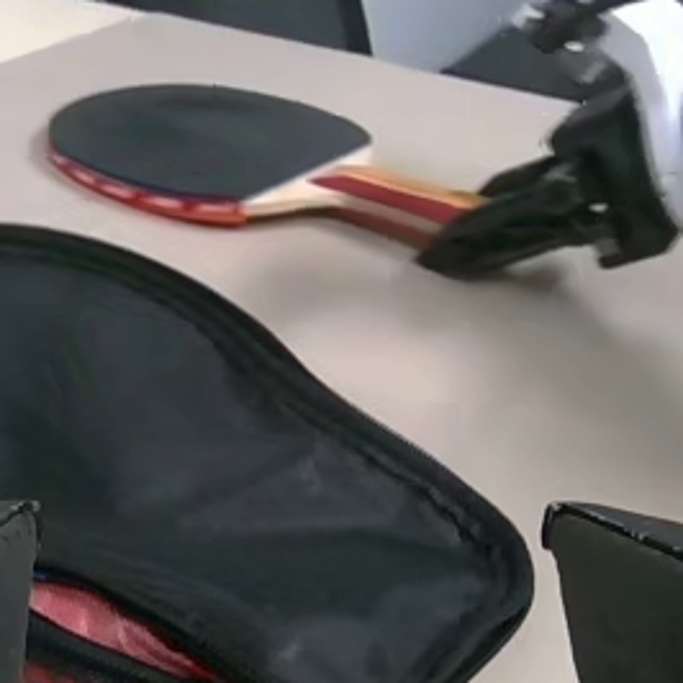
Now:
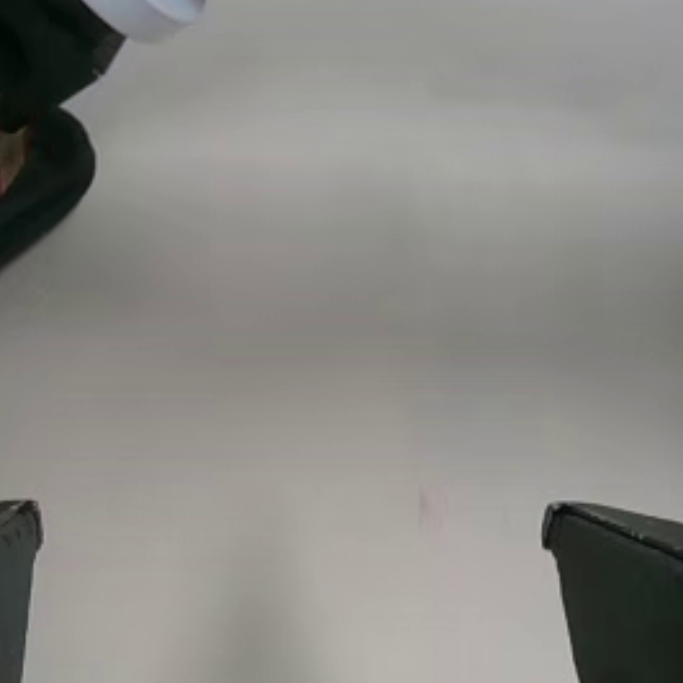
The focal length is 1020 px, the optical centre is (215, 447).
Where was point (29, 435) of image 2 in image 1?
out of view
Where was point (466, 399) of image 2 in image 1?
out of view
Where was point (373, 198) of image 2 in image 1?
out of view
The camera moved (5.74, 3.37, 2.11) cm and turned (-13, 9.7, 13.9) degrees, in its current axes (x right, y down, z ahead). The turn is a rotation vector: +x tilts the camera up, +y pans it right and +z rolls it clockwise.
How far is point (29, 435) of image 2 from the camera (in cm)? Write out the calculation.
In image 1: out of view, so can't triangulate
Estimated depth: about 20.4 cm
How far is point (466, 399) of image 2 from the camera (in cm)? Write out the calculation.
In image 1: out of view, so can't triangulate
Estimated depth: about 21.4 cm
